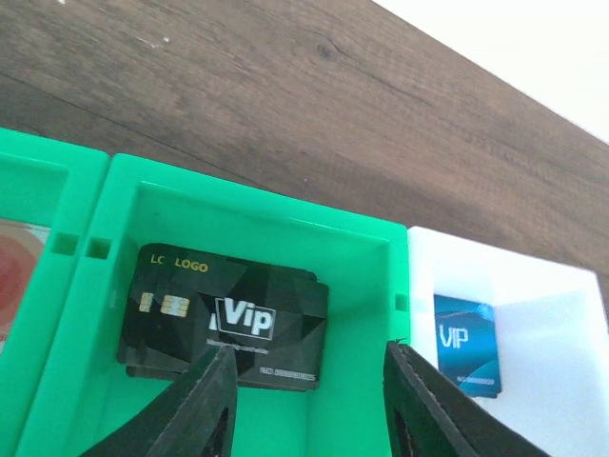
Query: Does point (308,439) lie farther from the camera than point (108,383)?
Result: Yes
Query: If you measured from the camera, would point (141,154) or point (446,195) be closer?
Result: point (141,154)
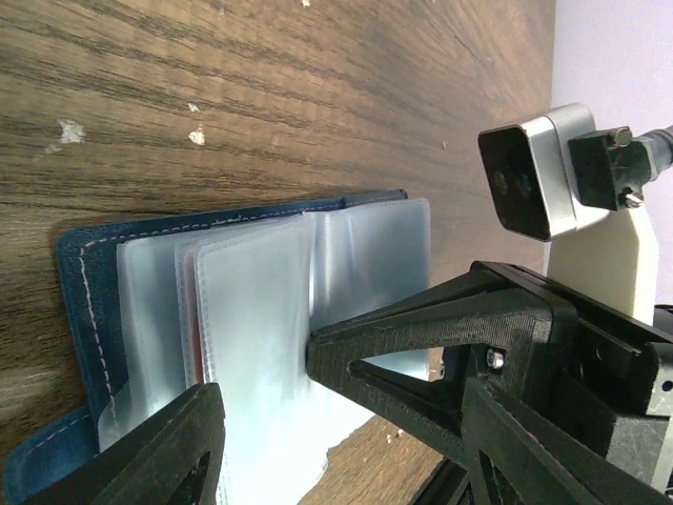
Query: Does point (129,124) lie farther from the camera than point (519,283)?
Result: No
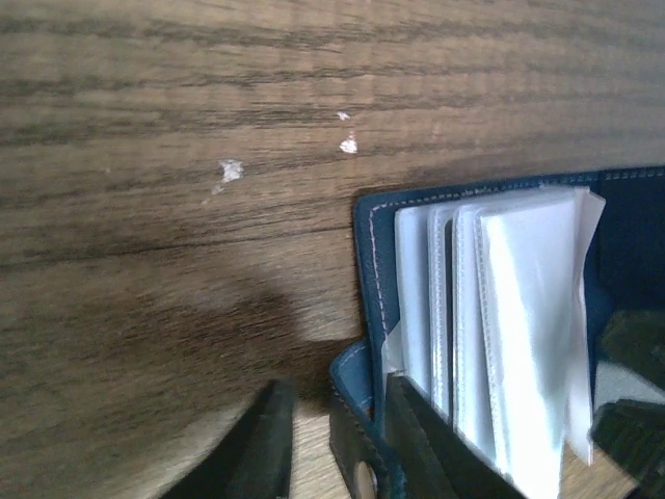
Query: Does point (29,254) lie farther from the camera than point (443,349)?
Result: No
